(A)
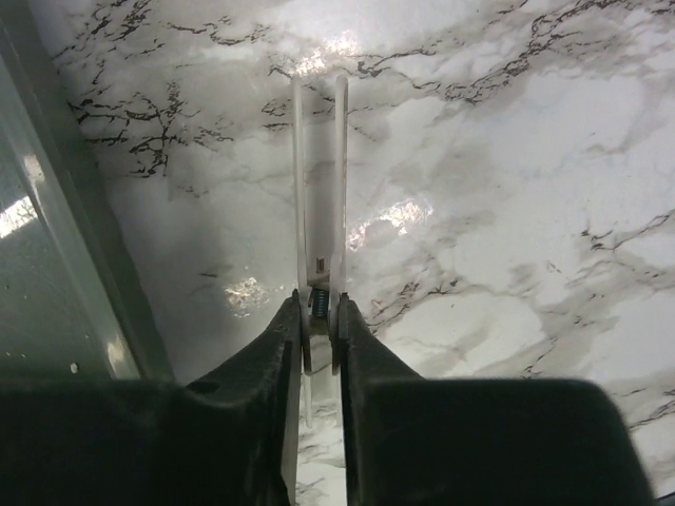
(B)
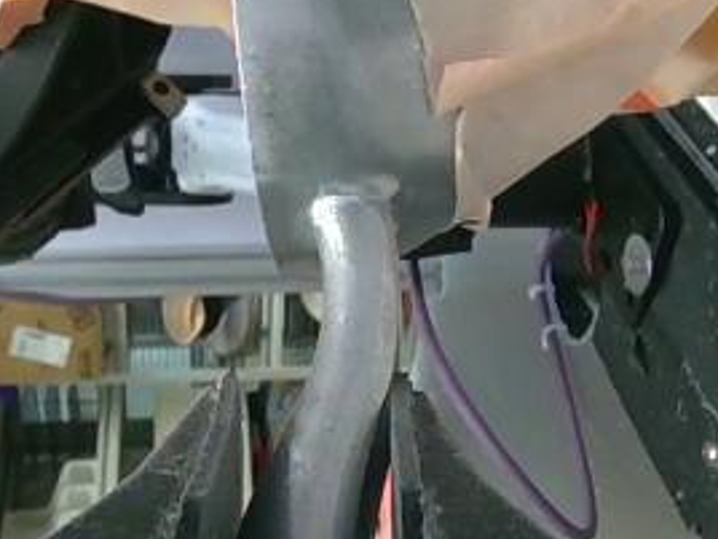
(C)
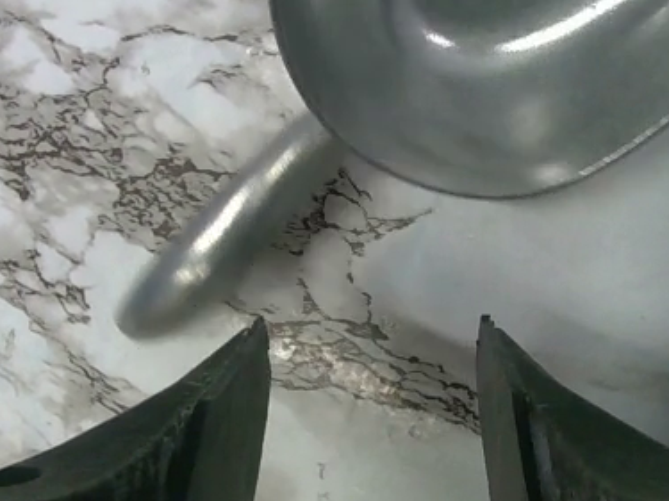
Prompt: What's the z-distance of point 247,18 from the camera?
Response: By my estimate, point 247,18 is 7.4 in from the camera.

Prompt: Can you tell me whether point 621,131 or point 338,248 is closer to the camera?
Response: Between point 621,131 and point 338,248, the one that comes first in depth is point 621,131.

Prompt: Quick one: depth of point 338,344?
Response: Looking through the camera, point 338,344 is about 7.4 in away.

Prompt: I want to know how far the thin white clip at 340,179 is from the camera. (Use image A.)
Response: The estimated depth of the thin white clip at 340,179 from the camera is 6.7 in.

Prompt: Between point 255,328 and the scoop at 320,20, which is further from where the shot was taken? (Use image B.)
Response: Of the two, the scoop at 320,20 and point 255,328, the farther is point 255,328.

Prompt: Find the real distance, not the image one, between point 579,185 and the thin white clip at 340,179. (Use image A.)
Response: distance from point 579,185 to the thin white clip at 340,179 is roughly 4.3 in

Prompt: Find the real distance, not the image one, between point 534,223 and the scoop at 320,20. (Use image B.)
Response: The real-world distance between point 534,223 and the scoop at 320,20 is approximately 16.7 in.

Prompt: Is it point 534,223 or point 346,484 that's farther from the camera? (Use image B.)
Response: Between point 534,223 and point 346,484, the greater distance from the camera belongs to point 534,223.

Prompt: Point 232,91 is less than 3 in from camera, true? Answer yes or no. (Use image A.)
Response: no

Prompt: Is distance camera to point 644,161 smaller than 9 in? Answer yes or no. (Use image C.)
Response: yes

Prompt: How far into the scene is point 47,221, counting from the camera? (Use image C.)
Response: Measured from the camera, point 47,221 is 8.6 in away.

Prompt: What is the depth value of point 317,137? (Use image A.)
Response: From the lens, point 317,137 is about 6.5 in away.

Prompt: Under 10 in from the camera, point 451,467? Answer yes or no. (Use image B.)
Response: yes

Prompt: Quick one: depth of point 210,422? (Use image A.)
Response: The camera is separated from point 210,422 by 1.8 in.

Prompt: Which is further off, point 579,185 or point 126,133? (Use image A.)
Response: Depth comparison of point 579,185 and point 126,133: the farther is point 579,185.

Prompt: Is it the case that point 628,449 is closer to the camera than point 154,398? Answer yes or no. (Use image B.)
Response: yes

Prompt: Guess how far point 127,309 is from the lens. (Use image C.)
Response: The camera sees point 127,309 at a depth of 8.3 in.

